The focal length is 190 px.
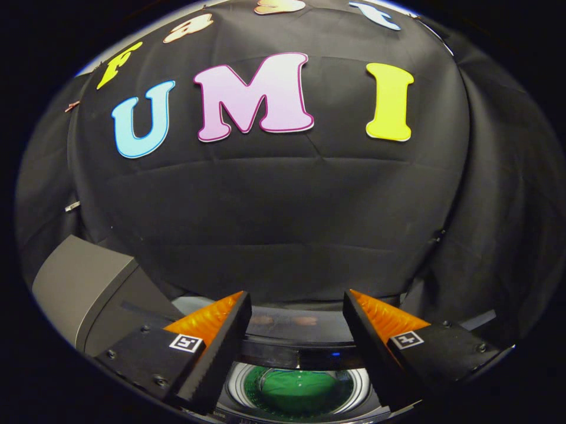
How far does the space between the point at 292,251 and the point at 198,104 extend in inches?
25.20

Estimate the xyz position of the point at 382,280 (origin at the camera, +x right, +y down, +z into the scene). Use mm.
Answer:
(450, 358, 726)

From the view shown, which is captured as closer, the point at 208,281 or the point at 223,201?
the point at 223,201

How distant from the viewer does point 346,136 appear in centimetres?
46.8

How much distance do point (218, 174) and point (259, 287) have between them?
1.868 ft

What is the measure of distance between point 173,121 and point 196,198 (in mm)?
311

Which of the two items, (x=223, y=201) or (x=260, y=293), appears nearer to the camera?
(x=223, y=201)

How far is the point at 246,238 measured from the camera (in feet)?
2.119

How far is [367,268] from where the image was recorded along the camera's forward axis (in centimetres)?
69.1

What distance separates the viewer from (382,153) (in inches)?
18.98

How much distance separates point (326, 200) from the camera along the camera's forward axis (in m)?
0.562

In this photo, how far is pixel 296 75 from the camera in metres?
0.384

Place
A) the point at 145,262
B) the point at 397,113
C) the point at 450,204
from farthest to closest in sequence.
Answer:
the point at 145,262
the point at 450,204
the point at 397,113

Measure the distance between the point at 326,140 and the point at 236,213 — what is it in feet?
1.230

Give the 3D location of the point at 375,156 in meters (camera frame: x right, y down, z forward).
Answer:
(0.269, -0.188, 0.488)

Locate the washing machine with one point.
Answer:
[298,392]

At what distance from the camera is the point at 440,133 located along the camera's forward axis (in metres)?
0.420

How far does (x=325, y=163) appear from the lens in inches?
20.08
